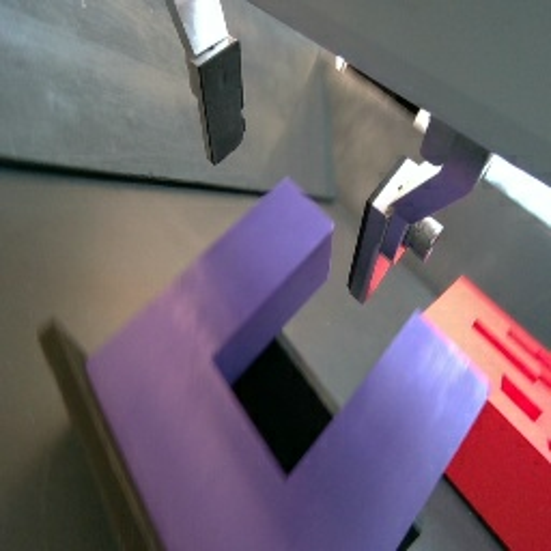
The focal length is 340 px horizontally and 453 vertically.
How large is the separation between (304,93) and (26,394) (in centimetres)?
50.0

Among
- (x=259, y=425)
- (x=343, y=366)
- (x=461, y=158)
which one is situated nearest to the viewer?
(x=461, y=158)

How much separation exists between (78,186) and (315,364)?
0.654ft

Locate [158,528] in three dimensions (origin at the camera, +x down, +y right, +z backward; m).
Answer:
(0.055, -0.032, -0.095)

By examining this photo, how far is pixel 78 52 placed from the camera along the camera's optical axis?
255mm

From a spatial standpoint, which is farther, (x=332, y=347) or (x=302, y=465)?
(x=332, y=347)

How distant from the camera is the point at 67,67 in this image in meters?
0.247

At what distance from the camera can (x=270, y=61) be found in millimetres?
468

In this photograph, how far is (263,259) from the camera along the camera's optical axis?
13.2 centimetres

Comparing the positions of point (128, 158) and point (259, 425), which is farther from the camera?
point (128, 158)

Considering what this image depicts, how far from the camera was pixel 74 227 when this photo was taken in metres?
0.213

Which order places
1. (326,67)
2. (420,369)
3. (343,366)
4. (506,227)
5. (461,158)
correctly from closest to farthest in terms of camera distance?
(461,158) < (420,369) < (343,366) < (506,227) < (326,67)

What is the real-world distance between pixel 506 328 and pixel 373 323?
15.4 cm

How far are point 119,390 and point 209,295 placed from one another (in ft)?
0.128

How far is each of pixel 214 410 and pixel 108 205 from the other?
18.6 centimetres

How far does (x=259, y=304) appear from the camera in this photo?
124mm

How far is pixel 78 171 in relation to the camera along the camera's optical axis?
0.255 meters

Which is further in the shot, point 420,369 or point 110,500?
point 420,369

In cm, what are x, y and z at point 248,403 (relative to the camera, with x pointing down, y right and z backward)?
(4.8, -1.0, -16.6)

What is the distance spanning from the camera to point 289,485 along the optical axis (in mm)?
98

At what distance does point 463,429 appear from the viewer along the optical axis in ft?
0.335

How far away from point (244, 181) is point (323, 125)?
24.7 cm

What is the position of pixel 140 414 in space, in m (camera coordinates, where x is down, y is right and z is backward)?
(0.034, -0.042, -0.109)
